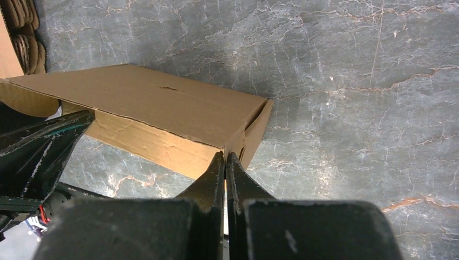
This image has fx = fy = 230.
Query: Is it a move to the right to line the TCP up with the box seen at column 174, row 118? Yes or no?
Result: No.
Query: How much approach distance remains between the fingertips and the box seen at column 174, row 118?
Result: 2.8 cm.
